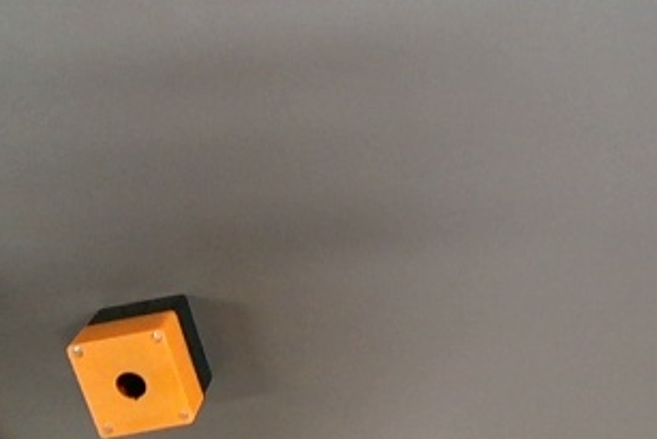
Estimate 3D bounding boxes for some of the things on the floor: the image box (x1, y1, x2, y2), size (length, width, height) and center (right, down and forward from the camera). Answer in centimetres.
- orange box: [66, 298, 212, 439], [8.6, 8.3, 6.3], [-13.2, 10.4, 64.2] cm

